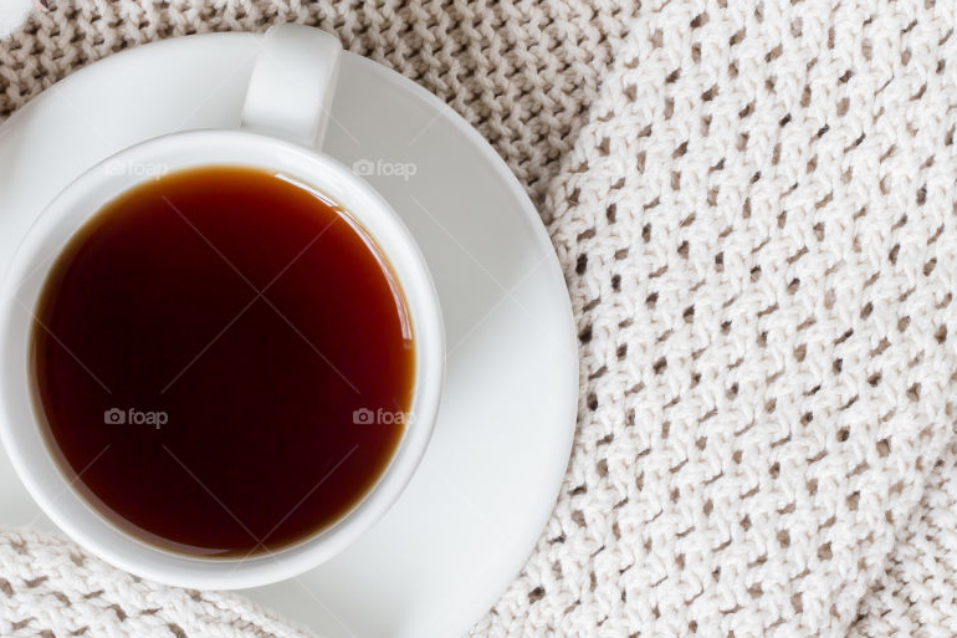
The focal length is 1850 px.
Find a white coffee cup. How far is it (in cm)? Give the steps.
Location: (270, 149)
Edge pixels: (121, 562), (320, 30)
Size in the image = √((320 − 121)² + (562 − 30)²) = 568 px
Real size ≈ 11.7 cm
Distance = focal length × real size / size in the image = 1850 × 11.7 / 568 = 38.1 cm
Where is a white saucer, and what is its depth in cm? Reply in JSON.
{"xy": [465, 263], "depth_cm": 41.3}
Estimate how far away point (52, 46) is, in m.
0.437
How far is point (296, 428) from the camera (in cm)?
40.1
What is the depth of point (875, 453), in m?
0.413
